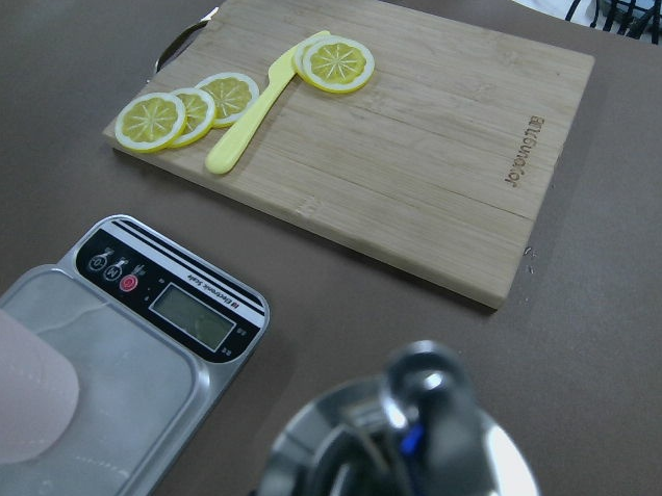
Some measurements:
Say the depth of point [594, 260]. Reply in plain English.
Answer: The camera is 32.0 cm from point [594, 260].
Looking at this photo, what's the depth of point [630, 206]? Reply in plain English.
Answer: Estimated at 33.8 cm.
I need to know if point [425, 99] is closer than 20 cm to the camera.
Answer: no
